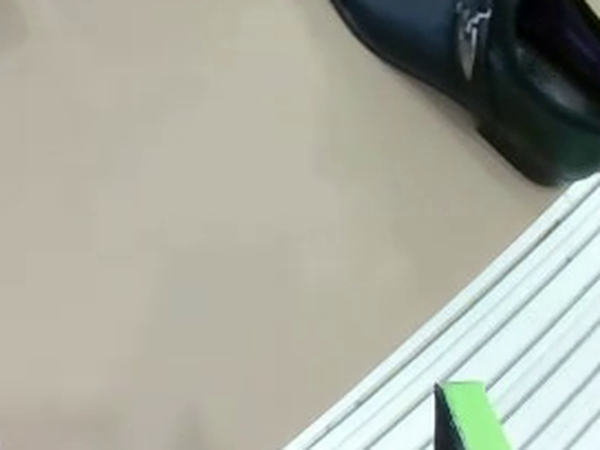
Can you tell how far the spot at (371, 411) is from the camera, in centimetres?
Around 61.3 centimetres.
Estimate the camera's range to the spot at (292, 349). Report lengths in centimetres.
Around 46.4 centimetres.
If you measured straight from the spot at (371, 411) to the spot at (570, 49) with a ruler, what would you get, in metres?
Around 0.309 metres.
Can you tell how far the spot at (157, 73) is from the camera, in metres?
Around 0.476 metres.
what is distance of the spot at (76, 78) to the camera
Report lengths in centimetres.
Around 46.2 centimetres.
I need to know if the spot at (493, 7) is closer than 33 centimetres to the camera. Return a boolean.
False
